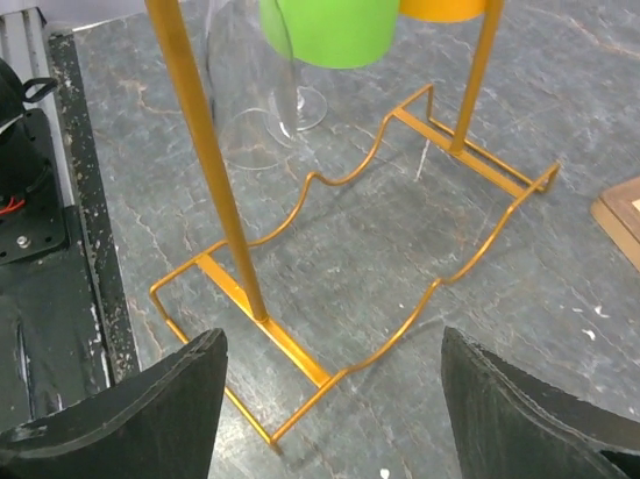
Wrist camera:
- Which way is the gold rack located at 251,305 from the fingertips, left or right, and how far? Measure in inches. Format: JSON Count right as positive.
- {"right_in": -2.3}
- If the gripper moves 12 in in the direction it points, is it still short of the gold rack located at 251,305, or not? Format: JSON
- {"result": false}
